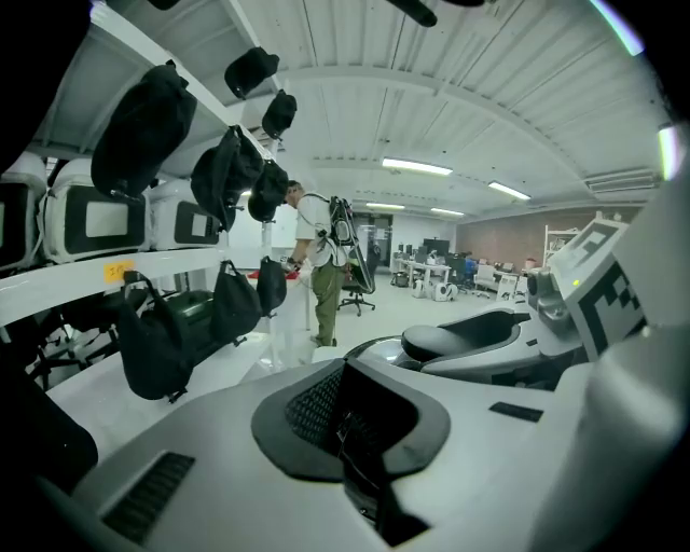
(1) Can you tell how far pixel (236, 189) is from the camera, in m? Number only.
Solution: 0.370
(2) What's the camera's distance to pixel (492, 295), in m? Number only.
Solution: 3.520
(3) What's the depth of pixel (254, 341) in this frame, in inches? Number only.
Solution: 27.1
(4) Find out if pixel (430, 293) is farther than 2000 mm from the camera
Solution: yes
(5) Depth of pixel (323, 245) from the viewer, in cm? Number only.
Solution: 126.7
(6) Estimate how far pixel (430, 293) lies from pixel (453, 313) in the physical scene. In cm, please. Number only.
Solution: 89.9
